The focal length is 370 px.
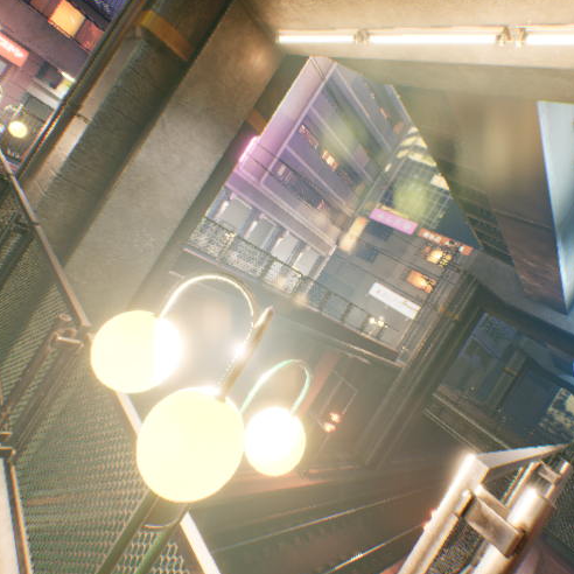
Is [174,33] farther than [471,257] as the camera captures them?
No

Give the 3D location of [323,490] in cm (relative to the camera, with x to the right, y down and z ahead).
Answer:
(196, 1042, 1985)

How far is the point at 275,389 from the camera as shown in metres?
17.1

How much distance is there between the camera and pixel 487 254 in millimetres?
22407

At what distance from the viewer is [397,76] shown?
7386mm

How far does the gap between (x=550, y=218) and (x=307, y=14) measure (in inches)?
368

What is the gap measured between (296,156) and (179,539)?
26.1 meters

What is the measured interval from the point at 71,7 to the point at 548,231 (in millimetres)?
21497

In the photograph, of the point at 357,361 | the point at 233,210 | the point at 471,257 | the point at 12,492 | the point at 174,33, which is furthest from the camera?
the point at 233,210

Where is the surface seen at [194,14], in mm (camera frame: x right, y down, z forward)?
(-1755, -5205, 6925)

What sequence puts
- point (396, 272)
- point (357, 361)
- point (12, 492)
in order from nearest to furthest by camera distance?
point (12, 492) → point (357, 361) → point (396, 272)

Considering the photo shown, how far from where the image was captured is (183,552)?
1.77 metres

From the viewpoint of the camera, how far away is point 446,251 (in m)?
36.5

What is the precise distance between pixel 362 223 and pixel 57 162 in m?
26.5

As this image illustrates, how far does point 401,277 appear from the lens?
39.2 meters

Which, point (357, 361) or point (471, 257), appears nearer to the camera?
point (357, 361)

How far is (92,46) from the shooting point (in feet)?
56.5

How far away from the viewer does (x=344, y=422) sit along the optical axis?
24.6 metres

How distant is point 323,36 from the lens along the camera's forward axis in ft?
21.3

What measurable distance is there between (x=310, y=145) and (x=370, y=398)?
1903 centimetres

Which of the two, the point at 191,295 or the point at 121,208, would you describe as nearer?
the point at 121,208

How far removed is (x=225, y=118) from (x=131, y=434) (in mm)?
7193

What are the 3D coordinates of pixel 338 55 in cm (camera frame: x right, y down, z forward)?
(100, -442, 680)
